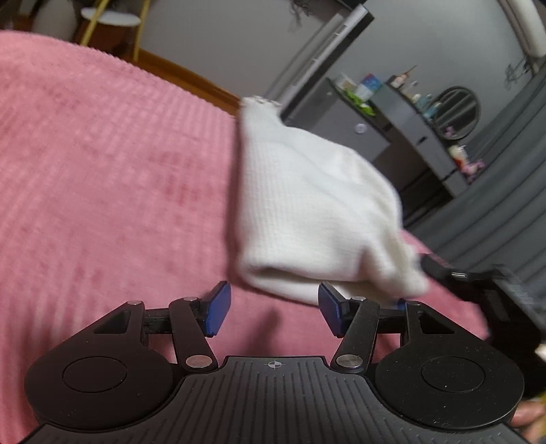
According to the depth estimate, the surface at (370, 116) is 1.20m from the camera.
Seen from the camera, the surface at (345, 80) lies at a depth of 1.21m.
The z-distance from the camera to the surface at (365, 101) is 1.33m.
